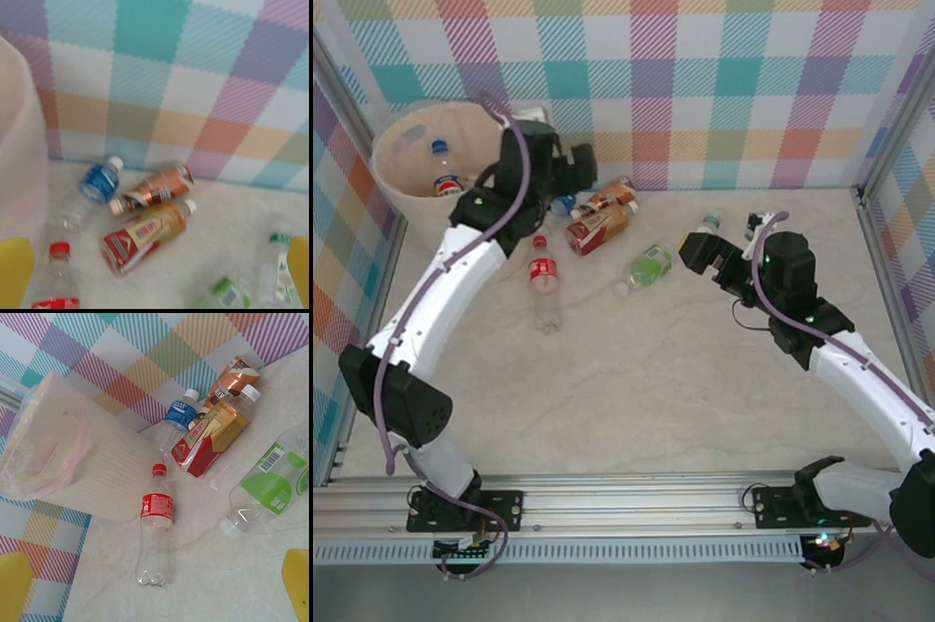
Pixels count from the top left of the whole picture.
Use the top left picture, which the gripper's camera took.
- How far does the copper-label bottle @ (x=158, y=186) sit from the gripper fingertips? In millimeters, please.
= 382
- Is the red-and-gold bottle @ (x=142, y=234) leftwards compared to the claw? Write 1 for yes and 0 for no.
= 1
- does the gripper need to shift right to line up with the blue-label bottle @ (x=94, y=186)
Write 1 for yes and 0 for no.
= 0
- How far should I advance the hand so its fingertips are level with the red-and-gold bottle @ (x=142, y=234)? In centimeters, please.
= 23.5
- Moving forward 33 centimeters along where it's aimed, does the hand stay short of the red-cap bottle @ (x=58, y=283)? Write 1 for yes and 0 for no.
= 0
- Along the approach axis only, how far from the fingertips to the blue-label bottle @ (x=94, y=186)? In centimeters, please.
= 30.2
